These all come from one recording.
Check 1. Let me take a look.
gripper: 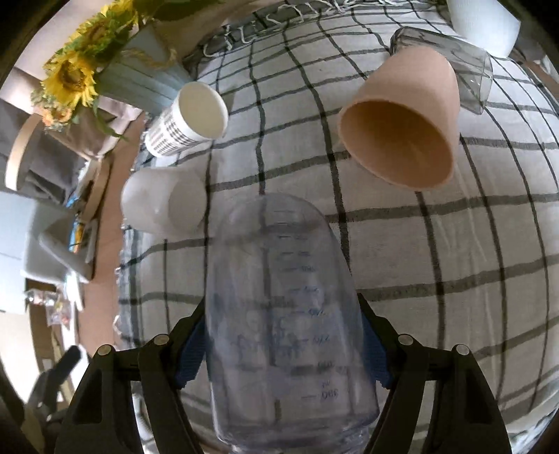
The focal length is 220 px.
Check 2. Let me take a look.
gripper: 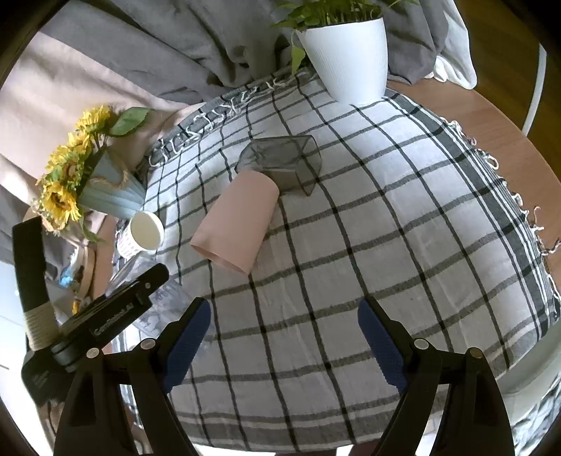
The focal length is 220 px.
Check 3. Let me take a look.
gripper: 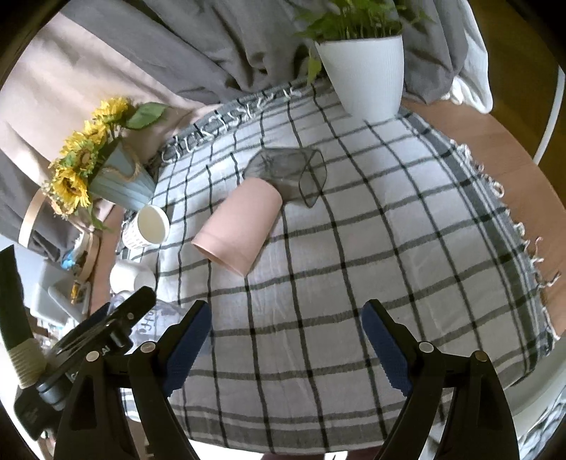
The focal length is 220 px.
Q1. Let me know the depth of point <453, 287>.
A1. It's about 6.6 inches away.

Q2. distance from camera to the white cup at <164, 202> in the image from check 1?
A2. About 5.7 inches from the camera.

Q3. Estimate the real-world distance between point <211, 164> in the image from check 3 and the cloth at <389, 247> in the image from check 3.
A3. About 14.0 inches.

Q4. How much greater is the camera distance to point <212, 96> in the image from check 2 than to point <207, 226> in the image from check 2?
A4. By about 7.2 inches.

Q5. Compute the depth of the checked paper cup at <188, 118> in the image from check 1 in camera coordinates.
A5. About 6.6 inches from the camera.

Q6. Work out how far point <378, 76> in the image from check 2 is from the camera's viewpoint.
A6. I'd estimate 9.6 inches.

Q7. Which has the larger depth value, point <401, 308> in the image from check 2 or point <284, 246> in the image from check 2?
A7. It would be point <284, 246> in the image from check 2.

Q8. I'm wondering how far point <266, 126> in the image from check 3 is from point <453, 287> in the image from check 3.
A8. About 16.4 inches, straight-line.

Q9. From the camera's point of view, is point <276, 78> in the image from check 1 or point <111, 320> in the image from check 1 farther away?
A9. Point <111, 320> in the image from check 1, by depth.

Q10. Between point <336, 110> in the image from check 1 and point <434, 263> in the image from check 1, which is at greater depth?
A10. Point <336, 110> in the image from check 1 sits farther back.

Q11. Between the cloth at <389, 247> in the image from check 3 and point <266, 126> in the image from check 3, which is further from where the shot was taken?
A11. Looks like point <266, 126> in the image from check 3.

